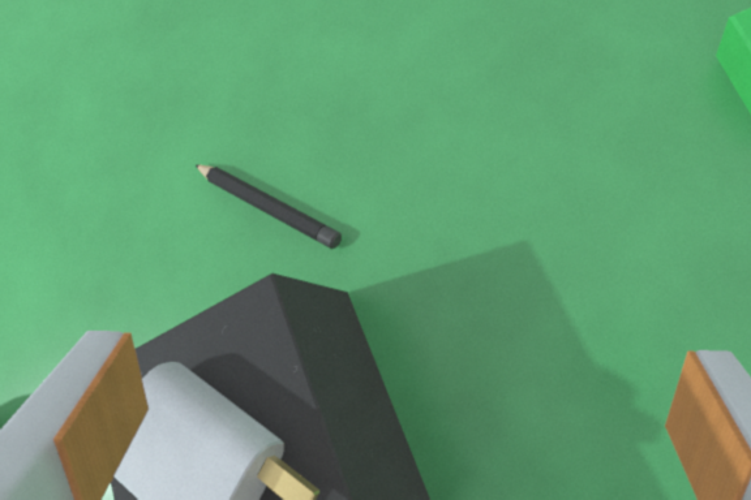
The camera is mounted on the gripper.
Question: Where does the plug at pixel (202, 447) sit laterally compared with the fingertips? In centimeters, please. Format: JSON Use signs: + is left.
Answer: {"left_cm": 6.1}

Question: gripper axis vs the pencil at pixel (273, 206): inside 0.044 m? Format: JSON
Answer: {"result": false}

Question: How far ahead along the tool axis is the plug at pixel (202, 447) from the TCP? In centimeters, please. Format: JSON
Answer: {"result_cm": 2.9}

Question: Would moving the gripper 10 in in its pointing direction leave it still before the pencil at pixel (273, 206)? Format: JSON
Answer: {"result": false}

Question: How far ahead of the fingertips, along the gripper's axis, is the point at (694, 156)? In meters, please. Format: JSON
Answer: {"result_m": 0.125}

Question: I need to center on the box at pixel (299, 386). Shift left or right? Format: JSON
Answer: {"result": "left"}

